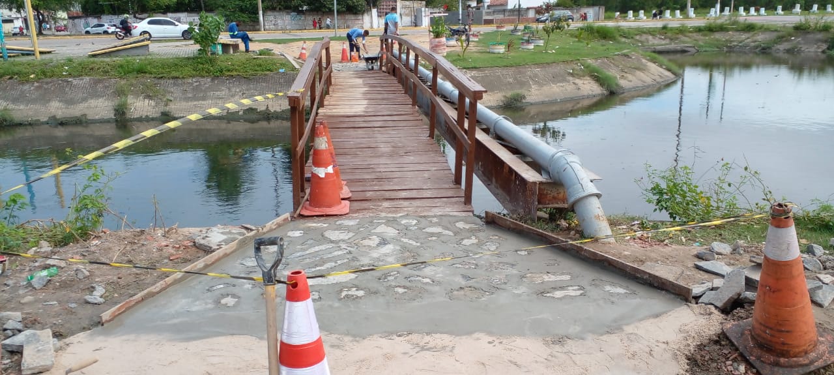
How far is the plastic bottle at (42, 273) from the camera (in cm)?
461.7
